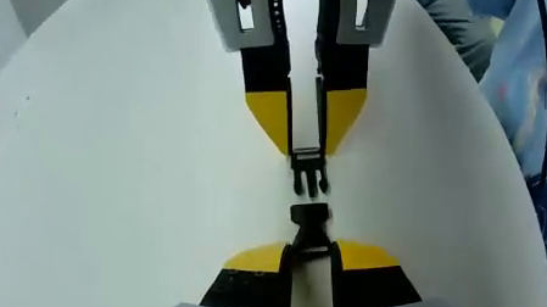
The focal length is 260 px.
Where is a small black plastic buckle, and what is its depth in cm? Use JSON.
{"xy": [307, 158], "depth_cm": 15.7}
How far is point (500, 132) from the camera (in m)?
0.167
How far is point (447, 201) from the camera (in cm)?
13.8
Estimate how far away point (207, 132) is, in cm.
17.9
